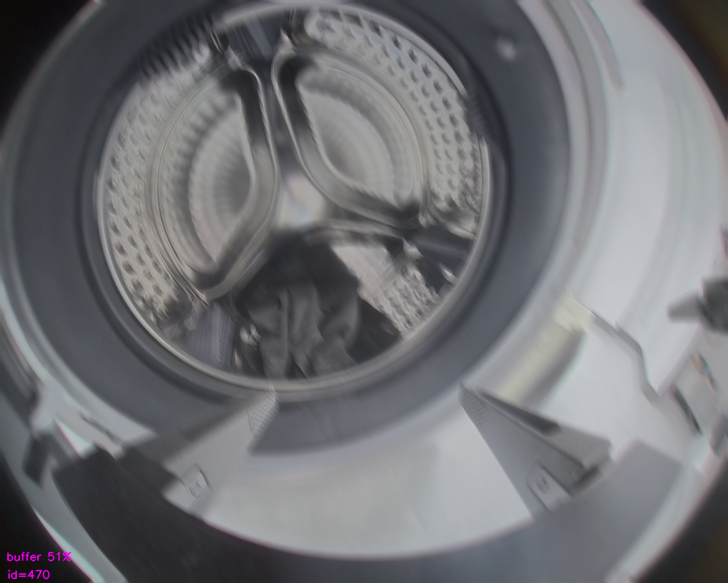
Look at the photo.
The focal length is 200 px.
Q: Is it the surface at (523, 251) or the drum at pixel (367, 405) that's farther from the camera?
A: drum at pixel (367, 405)
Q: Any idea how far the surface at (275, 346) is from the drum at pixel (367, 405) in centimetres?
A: 12
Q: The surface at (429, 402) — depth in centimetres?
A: 17
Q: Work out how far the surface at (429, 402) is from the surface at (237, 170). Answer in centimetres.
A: 39
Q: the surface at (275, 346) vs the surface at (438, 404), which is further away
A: surface at (275, 346)
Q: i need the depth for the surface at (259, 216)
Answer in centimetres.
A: 27
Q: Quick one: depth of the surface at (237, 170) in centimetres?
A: 23
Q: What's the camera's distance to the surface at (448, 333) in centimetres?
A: 20
